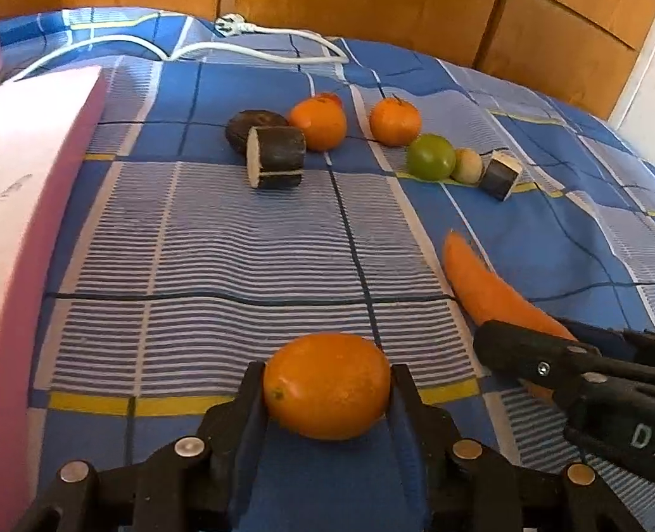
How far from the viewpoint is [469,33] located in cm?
48.3

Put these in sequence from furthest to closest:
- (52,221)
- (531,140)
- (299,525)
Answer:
(531,140) → (52,221) → (299,525)

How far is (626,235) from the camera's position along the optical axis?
0.28 metres

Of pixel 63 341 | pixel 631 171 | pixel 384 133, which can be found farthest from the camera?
pixel 631 171

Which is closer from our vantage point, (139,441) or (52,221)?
(139,441)

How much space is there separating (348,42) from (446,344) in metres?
0.43

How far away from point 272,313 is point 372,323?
0.135 ft

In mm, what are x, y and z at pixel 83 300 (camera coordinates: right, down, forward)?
(-99, 14, 136)

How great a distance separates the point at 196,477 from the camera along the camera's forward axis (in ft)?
0.23

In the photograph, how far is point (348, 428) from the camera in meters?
0.10

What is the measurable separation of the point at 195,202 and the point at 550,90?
0.67 meters

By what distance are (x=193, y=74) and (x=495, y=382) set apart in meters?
0.30

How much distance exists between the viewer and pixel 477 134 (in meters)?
0.32

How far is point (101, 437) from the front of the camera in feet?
0.34

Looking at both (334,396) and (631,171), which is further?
(631,171)

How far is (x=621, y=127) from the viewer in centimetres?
61.0

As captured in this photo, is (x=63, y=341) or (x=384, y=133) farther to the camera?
(x=384, y=133)

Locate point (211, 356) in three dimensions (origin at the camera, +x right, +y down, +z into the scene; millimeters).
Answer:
(-42, 33, 134)

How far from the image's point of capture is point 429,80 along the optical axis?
1.286 feet

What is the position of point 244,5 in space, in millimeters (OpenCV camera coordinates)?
(-106, -334, 410)

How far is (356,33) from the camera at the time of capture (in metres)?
0.47

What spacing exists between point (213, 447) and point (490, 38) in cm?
63.7
